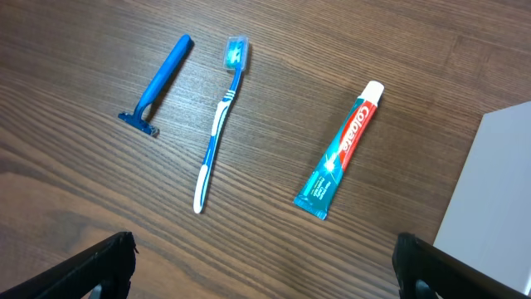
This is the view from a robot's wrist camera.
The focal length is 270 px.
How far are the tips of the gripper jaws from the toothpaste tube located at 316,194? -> 176 mm
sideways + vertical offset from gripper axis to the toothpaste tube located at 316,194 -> right 50 mm and down 83 mm
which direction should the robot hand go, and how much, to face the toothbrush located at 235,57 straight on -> left 31 mm and up 36 mm
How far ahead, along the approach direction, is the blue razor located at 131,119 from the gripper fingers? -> 192 mm
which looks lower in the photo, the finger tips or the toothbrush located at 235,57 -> the finger tips
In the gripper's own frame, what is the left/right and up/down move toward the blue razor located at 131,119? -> left 139 mm and down 21 mm
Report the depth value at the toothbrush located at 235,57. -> 273 mm
